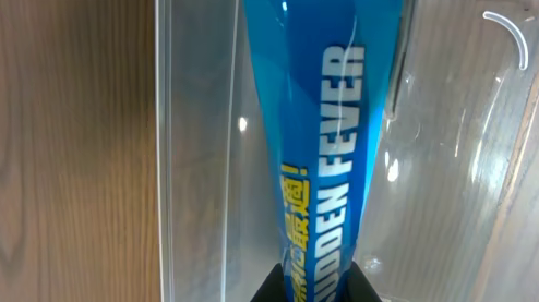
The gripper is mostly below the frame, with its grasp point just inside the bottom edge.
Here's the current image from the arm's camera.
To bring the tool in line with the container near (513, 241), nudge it right.
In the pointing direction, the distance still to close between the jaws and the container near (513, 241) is 0.075 m.
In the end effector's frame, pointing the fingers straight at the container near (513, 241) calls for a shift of 0.101 m right and 0.042 m down.
